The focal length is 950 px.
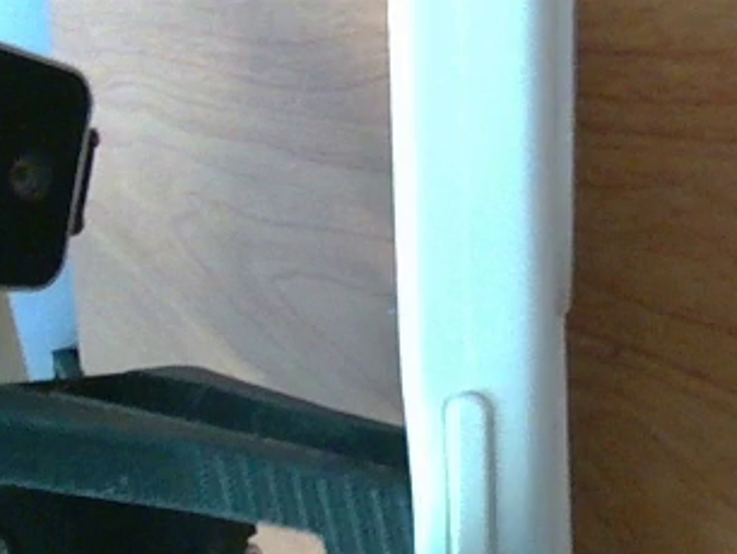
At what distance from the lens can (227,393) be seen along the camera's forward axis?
174 mm

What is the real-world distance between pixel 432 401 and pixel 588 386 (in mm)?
72

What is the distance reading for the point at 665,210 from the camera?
12.0 centimetres

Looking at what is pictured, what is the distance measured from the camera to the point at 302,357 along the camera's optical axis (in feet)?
0.786

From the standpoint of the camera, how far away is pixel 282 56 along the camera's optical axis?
8.90 inches

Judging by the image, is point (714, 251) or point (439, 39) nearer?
point (439, 39)

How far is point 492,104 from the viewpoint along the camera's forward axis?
0.068m

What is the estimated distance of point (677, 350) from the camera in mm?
121

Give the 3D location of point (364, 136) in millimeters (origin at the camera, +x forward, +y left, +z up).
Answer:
(193, 0, 28)

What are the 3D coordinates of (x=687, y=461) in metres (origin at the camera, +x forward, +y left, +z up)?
(0.121, -0.043, -0.025)

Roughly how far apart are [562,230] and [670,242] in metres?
0.054

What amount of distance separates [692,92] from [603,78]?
1.7cm

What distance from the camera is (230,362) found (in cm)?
29.4

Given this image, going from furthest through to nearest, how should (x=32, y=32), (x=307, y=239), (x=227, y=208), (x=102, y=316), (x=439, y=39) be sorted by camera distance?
1. (x=32, y=32)
2. (x=102, y=316)
3. (x=227, y=208)
4. (x=307, y=239)
5. (x=439, y=39)

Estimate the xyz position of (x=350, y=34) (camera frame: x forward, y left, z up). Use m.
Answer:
(0.194, 0.003, 0.049)

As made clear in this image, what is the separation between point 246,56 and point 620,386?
150mm

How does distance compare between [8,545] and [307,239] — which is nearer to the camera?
[8,545]

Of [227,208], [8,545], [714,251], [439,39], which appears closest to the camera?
[439,39]

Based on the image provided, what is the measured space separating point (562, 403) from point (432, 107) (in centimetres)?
2.5

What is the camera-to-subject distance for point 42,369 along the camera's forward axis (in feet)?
1.952

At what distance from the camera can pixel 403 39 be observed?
6.9cm

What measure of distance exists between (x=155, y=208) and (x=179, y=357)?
0.176 ft
